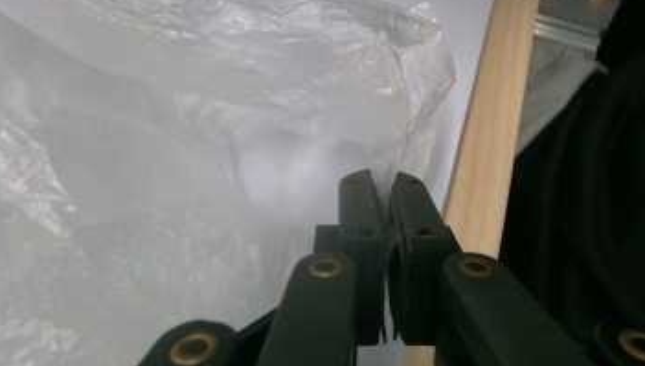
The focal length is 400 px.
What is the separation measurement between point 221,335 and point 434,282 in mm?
41

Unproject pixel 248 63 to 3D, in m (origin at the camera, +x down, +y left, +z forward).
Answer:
(-0.053, 0.032, 0.177)

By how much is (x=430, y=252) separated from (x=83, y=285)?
130 millimetres

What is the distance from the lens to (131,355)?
13.2cm

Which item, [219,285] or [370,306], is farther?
[219,285]

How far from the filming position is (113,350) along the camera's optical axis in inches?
5.26

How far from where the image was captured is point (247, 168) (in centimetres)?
17.1

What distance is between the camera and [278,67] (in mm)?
174

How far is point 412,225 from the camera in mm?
82

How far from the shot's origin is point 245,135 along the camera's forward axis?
17.4 centimetres

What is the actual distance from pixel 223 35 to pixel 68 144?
80 mm

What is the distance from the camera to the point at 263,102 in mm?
174

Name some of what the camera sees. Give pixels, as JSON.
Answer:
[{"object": "film", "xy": [179, 96]}]

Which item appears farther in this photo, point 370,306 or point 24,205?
point 24,205

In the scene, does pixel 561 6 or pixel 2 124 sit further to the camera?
pixel 561 6

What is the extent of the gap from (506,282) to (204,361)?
4.9 cm

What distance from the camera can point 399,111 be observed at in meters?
0.145

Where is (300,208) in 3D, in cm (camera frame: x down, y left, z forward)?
(1.0, 0.9, 16.3)
